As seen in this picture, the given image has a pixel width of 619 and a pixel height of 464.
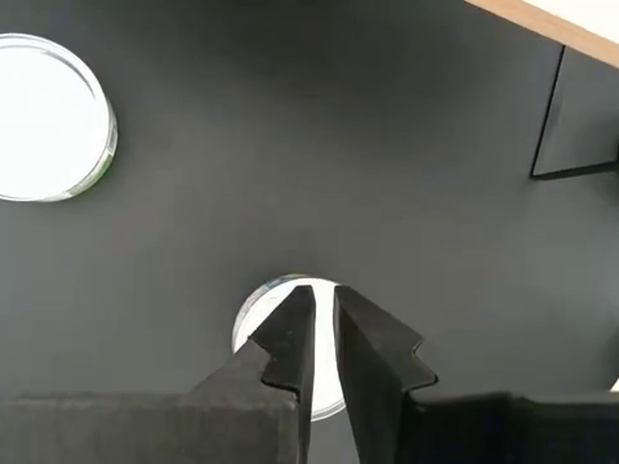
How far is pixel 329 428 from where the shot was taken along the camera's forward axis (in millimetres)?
290

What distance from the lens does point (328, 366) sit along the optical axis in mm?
253

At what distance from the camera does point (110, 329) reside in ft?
0.824

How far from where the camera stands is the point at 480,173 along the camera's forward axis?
31.5cm

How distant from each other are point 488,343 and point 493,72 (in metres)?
0.200

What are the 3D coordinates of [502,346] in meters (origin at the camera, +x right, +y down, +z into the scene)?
(0.145, 0.086, 0.325)

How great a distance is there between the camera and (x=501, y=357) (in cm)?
32.4

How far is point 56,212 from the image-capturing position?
0.791 feet

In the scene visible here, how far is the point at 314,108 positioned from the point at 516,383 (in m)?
0.257

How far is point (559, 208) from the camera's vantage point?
334 mm

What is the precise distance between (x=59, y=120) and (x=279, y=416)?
0.230 metres

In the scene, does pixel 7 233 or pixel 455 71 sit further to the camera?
pixel 455 71

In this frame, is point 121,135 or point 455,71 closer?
point 121,135

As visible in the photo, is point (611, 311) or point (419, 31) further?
point (611, 311)

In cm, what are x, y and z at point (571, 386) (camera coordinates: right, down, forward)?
(20.7, 12.2, 34.2)

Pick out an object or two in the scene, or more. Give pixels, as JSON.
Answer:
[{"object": "silvery-topped tin", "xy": [267, 309]}]

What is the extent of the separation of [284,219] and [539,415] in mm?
247

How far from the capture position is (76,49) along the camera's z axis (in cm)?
24.1
